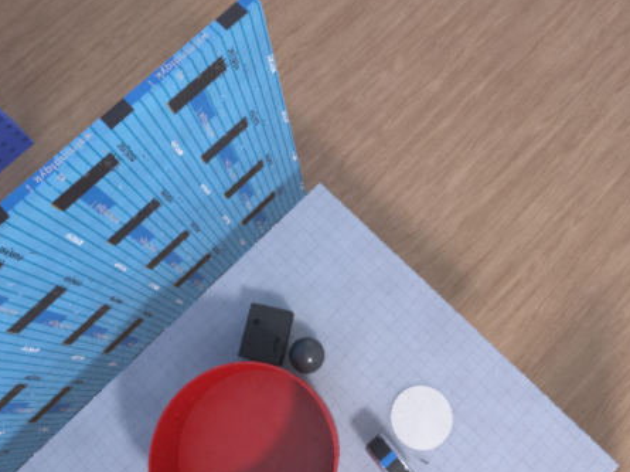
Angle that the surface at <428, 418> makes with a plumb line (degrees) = 90
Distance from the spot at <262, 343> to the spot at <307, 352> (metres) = 0.075
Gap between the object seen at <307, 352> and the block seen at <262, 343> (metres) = 0.009
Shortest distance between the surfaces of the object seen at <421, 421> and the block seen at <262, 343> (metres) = 0.188
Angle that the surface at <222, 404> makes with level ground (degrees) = 0
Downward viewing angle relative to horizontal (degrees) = 75
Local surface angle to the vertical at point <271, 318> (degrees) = 90
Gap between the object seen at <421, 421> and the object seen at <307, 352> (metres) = 0.129
